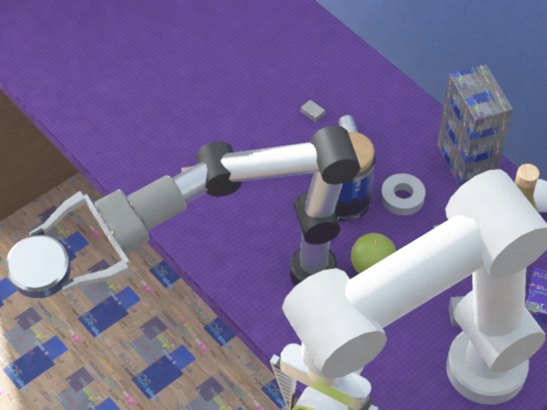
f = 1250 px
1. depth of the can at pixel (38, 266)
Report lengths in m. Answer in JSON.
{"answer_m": 1.72}
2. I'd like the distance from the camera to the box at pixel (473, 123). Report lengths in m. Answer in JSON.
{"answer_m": 1.91}
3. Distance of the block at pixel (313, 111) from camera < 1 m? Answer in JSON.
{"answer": false}
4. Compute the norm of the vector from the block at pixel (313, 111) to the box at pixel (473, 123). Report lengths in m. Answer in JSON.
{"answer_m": 0.32}
